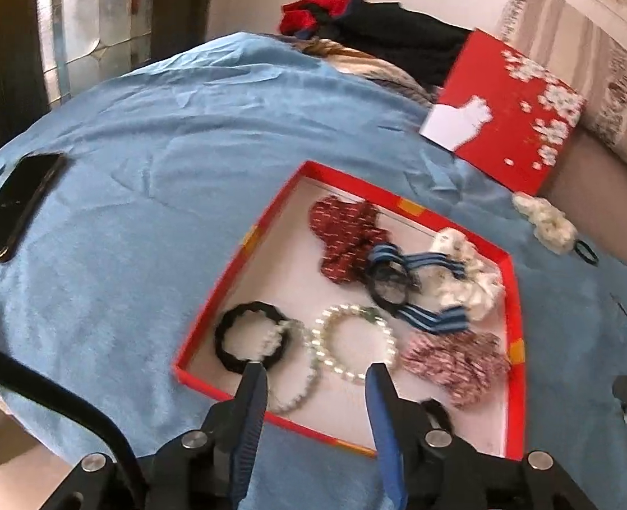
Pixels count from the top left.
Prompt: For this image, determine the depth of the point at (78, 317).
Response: Approximately 22.3 cm.

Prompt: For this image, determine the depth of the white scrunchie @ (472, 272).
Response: Approximately 31.6 cm.

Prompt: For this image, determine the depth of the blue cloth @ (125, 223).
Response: Approximately 28.9 cm.

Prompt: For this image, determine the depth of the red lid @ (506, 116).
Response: Approximately 48.8 cm.

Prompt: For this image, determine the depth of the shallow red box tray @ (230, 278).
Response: Approximately 25.9 cm.

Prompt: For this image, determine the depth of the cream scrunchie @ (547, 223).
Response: Approximately 44.3 cm.

